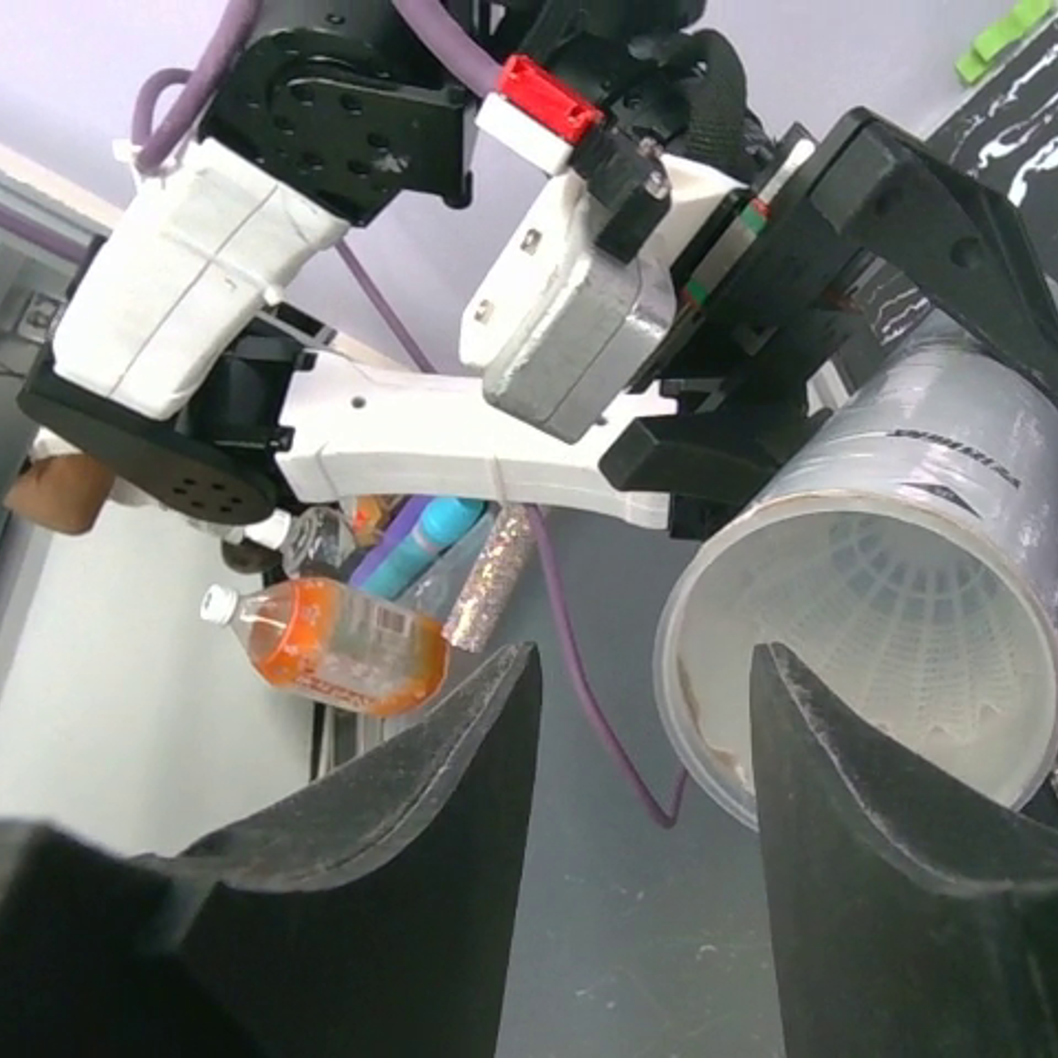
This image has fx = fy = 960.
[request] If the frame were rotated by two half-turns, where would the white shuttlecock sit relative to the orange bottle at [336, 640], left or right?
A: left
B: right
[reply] B
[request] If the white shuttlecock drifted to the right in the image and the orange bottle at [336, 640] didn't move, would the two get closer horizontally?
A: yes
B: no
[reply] B
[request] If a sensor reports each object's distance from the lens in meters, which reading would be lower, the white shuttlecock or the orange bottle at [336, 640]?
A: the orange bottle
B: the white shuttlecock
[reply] B
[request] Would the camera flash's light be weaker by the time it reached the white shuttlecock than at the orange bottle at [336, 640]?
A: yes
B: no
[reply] B
